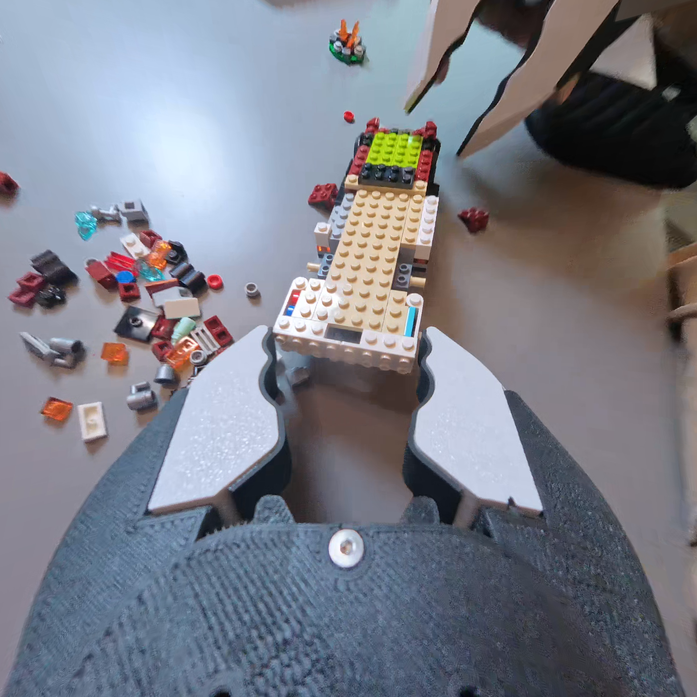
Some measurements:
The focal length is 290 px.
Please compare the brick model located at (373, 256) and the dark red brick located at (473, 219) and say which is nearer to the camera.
the brick model

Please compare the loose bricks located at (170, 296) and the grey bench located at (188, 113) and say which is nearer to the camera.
the loose bricks

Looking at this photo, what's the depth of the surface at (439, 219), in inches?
about 8.5 inches

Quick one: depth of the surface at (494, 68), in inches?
about 11.7 inches

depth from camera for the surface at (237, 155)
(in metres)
about 0.201 metres

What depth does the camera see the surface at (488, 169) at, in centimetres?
about 24.4 centimetres

